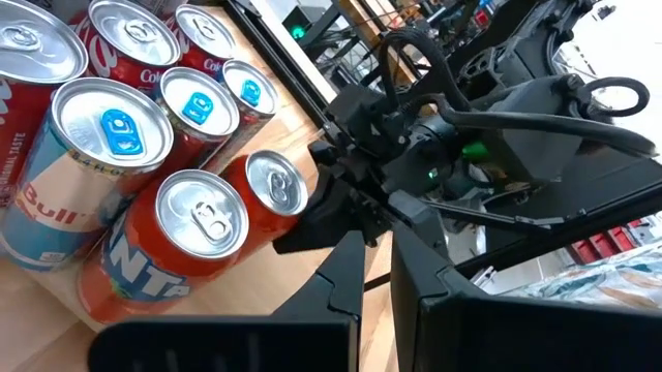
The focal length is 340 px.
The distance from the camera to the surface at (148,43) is 218 mm.
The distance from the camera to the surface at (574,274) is 2548 mm.
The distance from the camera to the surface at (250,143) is 508 mm.
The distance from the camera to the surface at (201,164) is 224 mm.
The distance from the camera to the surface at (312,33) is 1773 mm.
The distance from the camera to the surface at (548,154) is 225 mm.
